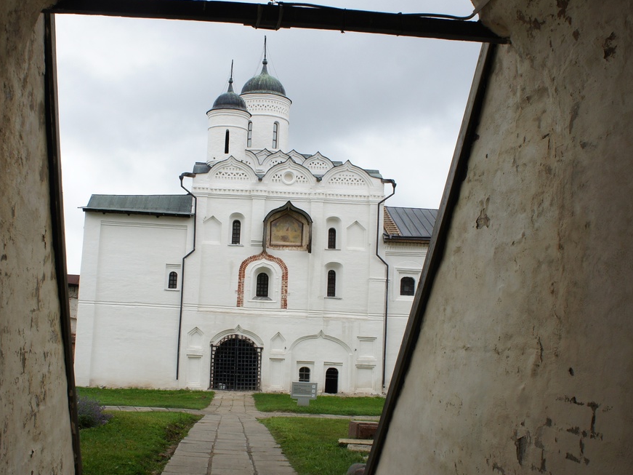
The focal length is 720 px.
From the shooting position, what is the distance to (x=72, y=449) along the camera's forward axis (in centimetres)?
520

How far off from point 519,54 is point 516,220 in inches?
33.7

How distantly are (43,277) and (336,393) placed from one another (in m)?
23.7

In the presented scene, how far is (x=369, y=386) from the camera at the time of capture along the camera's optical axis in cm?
2717

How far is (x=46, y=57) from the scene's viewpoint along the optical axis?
13.4 ft

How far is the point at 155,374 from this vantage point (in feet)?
86.4

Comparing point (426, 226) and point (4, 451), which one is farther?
point (426, 226)

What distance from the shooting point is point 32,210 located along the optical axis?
391 cm

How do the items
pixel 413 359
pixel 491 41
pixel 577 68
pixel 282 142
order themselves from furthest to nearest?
pixel 282 142 → pixel 413 359 → pixel 491 41 → pixel 577 68

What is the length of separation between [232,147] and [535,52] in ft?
93.2

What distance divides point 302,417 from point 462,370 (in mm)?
13023

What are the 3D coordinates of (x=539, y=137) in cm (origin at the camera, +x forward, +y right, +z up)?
(358, 107, 48)

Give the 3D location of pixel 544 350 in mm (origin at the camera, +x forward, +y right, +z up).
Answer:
(3296, 1020, -510)

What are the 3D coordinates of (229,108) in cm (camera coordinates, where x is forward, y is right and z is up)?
(3177, -386, 570)

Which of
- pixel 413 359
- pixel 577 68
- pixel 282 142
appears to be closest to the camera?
pixel 577 68

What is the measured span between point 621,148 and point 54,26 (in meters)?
3.06

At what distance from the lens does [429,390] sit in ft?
15.4

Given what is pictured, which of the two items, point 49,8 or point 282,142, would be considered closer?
point 49,8

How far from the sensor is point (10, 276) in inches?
137

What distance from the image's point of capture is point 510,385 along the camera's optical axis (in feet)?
11.8

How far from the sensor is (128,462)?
8.20 m

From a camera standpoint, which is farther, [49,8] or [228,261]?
[228,261]

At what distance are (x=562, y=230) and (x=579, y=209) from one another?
0.15 metres
